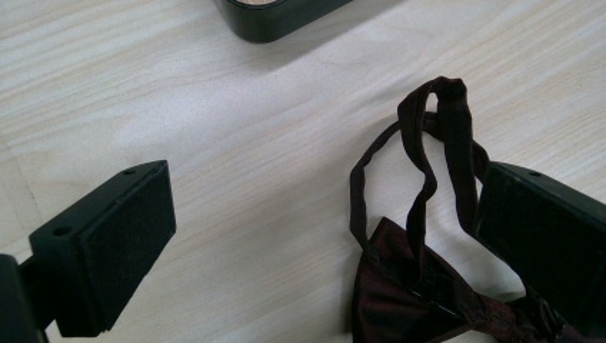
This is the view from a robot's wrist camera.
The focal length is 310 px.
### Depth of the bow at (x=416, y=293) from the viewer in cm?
Maybe 14.1 cm.

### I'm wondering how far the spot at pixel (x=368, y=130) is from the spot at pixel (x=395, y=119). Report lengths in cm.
1.5 cm or so.

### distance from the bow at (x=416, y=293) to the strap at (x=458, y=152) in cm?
Close to 6.8 cm.

